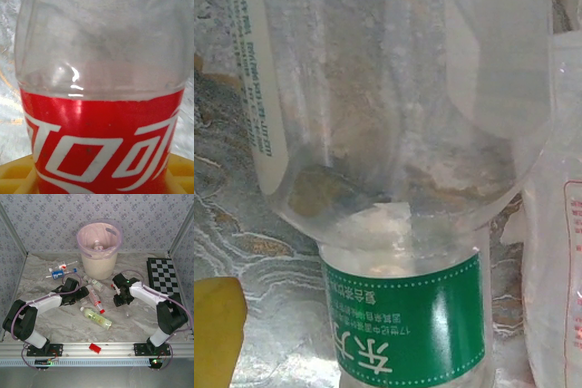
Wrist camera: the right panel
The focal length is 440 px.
- How far is the green-labelled bottle at x=399, y=341 displaced sideways from the gripper fingers?
- Left 8 mm.
- For the gripper to line up with the green-labelled bottle at x=399, y=341, what vertical move in the gripper's frame is needed?
- Down 7 mm.
